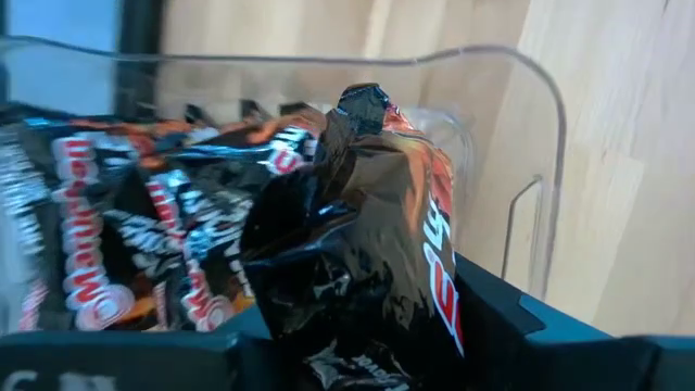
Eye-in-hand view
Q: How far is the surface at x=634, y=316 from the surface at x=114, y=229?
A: I'd say 32 cm.
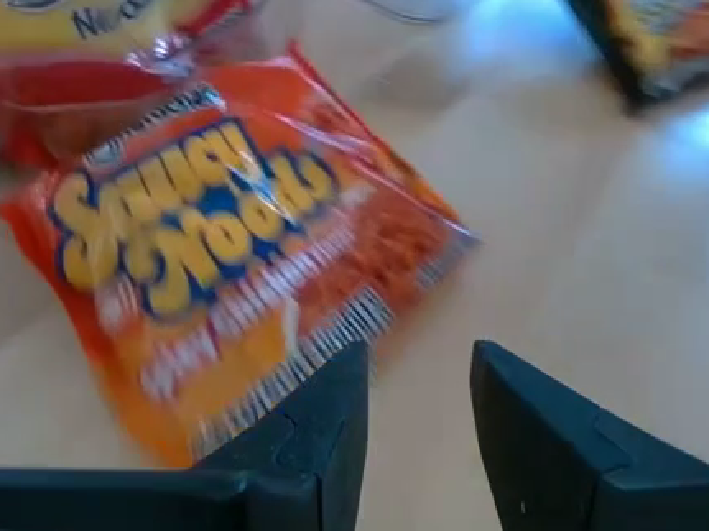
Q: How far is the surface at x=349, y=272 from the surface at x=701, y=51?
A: I'd say 28 cm.
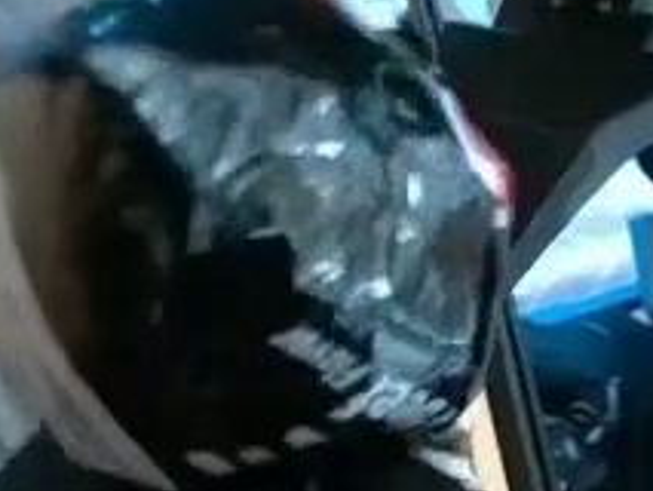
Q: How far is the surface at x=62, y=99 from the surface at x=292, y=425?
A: I'd say 3 cm.
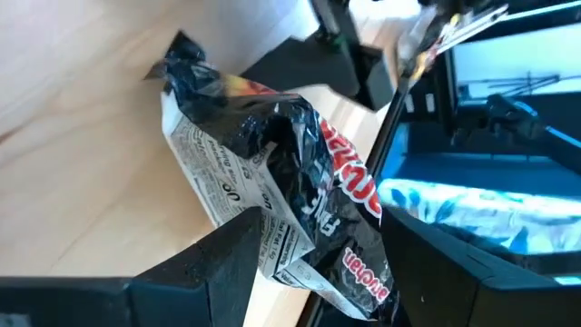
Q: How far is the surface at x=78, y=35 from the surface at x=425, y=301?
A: I'd say 16 cm.
